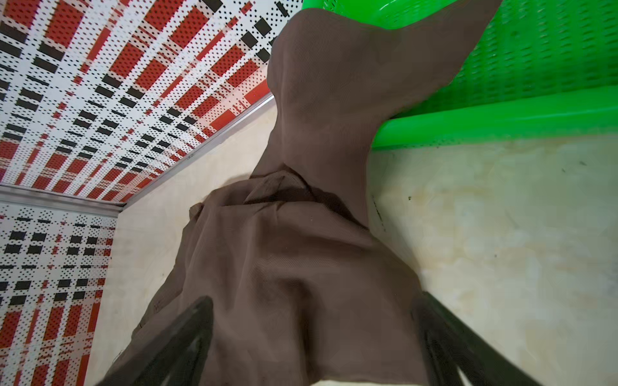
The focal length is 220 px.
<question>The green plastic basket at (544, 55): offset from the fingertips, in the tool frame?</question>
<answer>Right by 20.1 cm; up by 10.2 cm; forward by 15.5 cm</answer>
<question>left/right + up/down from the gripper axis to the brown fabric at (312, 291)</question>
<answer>Right by 0.1 cm; down by 7.0 cm</answer>
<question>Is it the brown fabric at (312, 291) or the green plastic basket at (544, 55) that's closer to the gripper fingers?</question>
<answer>The brown fabric</answer>
